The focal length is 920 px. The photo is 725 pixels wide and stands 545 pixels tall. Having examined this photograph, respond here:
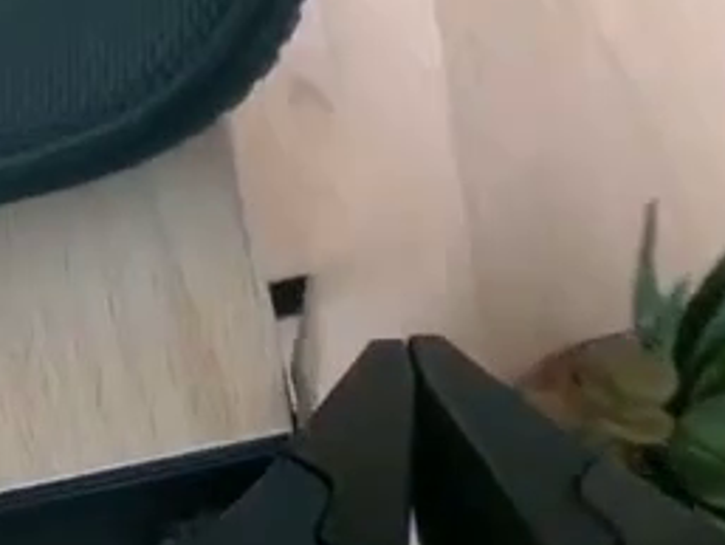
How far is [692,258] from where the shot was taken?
27.8 centimetres

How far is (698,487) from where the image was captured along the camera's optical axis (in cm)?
19.4

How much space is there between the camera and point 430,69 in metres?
0.267

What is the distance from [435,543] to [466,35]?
0.205m

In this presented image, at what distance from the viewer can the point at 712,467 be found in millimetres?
194

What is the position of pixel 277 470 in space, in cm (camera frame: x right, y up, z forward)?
(-0.7, -1.5, 7.1)

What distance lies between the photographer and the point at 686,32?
27.8cm

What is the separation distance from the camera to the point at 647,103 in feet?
0.910

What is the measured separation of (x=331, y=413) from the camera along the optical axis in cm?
8.2

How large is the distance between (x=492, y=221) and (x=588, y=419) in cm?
8.4

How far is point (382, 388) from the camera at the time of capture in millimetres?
88

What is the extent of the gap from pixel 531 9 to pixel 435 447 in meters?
0.213

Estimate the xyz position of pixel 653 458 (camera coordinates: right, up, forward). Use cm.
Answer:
(6.3, -4.0, 20.3)

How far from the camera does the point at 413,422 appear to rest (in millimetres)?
84

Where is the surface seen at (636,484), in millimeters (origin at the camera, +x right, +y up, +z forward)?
(20, -16, 70)
